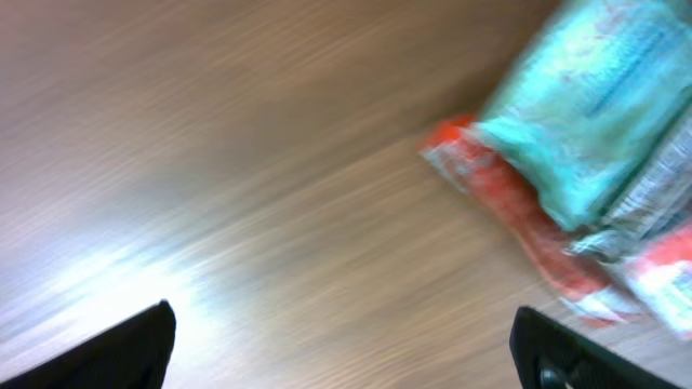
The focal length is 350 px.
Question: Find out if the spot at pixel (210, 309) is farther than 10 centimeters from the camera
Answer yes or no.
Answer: yes

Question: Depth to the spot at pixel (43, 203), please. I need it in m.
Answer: ~0.226 meters

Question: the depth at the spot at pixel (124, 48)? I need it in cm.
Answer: ~21.9 centimeters

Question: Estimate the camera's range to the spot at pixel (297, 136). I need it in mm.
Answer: ~217 millimeters

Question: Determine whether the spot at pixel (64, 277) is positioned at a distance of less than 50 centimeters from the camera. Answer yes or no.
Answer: yes

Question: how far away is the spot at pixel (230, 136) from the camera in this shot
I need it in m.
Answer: ~0.219 meters

